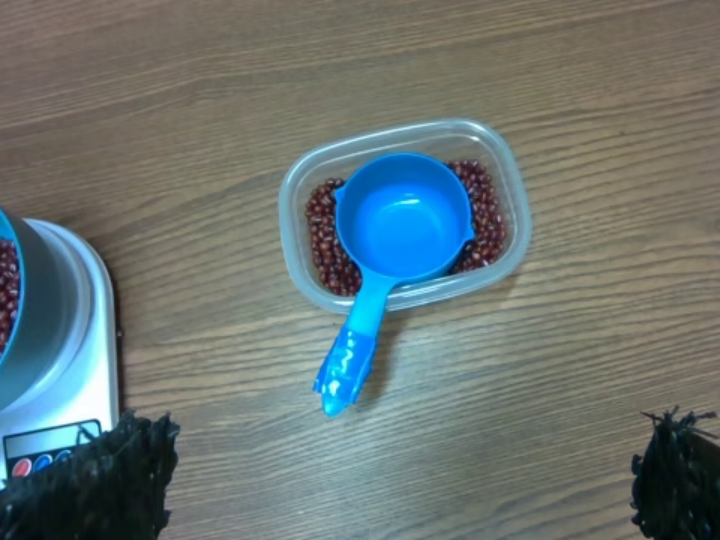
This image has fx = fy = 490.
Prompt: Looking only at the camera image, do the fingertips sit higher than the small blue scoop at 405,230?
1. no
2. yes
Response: 1. no

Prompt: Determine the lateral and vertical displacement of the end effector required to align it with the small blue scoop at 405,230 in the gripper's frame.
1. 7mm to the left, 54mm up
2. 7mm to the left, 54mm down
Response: 2. 7mm to the left, 54mm down

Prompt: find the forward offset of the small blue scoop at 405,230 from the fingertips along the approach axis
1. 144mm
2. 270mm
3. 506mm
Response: 2. 270mm

